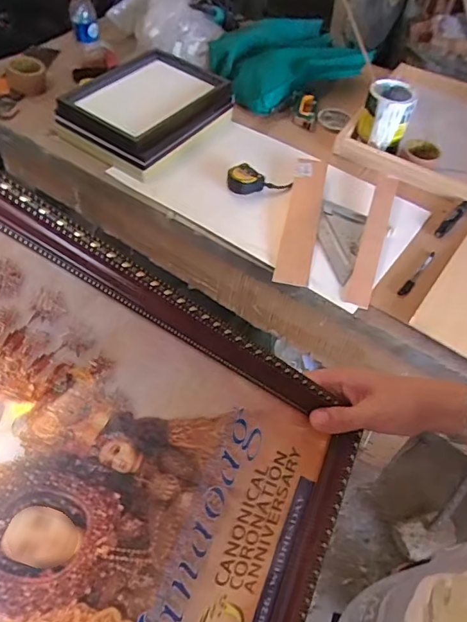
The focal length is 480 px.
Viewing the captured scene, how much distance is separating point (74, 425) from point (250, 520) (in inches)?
6.62

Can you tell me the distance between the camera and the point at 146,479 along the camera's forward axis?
319 millimetres

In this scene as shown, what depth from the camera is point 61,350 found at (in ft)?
0.939

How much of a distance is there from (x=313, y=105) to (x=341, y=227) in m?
0.441

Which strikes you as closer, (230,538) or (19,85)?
(230,538)

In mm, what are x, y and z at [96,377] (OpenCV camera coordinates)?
(-87, 42, 299)

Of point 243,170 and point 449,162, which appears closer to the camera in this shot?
point 243,170

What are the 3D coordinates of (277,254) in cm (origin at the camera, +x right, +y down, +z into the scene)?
(8.2, -10.6, 90.4)

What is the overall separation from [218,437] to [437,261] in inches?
29.17

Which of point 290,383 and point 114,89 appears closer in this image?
point 290,383

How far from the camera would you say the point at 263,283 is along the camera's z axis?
0.960 meters

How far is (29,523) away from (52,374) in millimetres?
86

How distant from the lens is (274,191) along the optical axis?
1031mm

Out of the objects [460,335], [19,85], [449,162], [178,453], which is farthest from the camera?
[449,162]

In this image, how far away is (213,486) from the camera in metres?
0.353

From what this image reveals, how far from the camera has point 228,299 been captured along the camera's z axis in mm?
1075

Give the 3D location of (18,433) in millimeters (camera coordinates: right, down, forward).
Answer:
(-123, 70, 271)

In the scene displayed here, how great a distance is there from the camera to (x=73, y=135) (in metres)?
1.094

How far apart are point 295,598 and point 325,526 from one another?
0.203 ft

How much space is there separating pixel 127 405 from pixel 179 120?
40.66 inches

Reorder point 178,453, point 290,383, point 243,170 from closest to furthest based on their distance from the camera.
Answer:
point 178,453
point 290,383
point 243,170

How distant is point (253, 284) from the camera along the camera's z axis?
98.3 cm

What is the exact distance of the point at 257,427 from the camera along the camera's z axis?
380 mm
